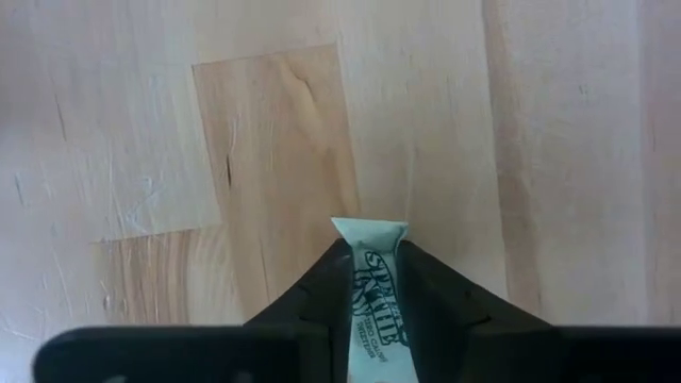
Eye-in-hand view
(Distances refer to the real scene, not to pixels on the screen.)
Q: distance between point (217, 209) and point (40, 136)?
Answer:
0.056 m
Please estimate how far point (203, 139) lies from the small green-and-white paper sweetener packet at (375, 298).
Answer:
0.070 m
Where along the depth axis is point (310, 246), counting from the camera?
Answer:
0.109 m
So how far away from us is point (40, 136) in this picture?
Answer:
0.101 m
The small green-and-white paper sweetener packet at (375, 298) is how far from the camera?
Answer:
0.105 m
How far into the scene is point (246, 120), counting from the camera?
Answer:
0.102 m
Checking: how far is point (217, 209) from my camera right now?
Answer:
0.106 m
